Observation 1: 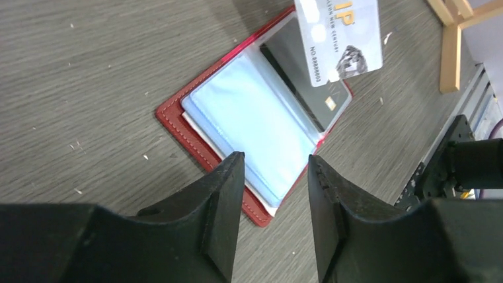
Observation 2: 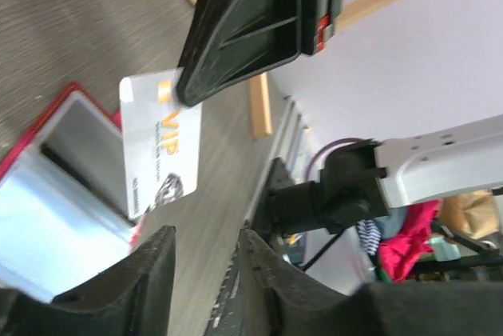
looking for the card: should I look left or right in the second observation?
Left
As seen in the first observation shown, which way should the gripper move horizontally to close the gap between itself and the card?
Right
